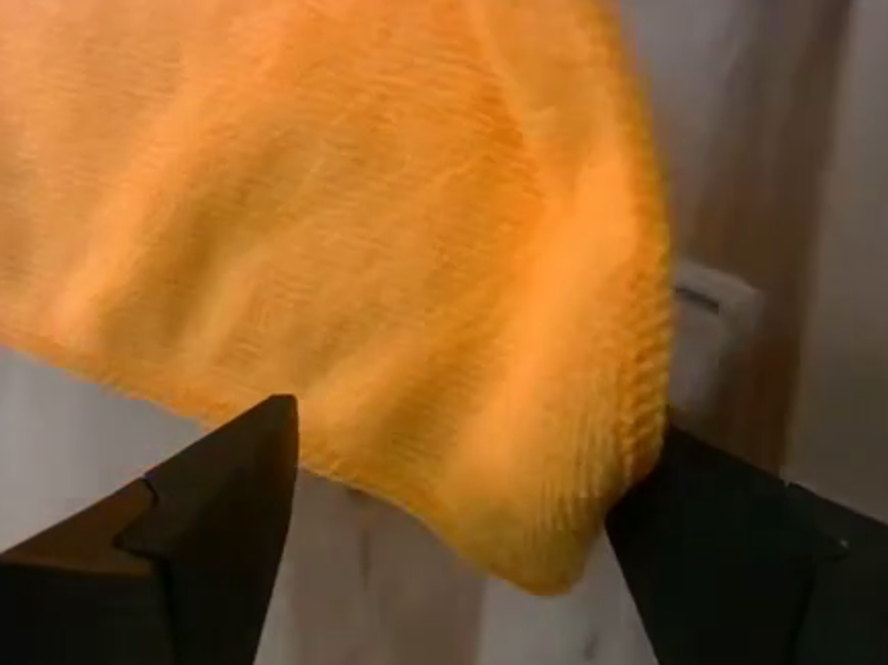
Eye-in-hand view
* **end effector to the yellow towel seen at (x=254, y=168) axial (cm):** 2
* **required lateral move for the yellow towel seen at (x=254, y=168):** left
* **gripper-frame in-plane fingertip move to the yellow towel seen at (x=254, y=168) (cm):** 4 left / 4 up
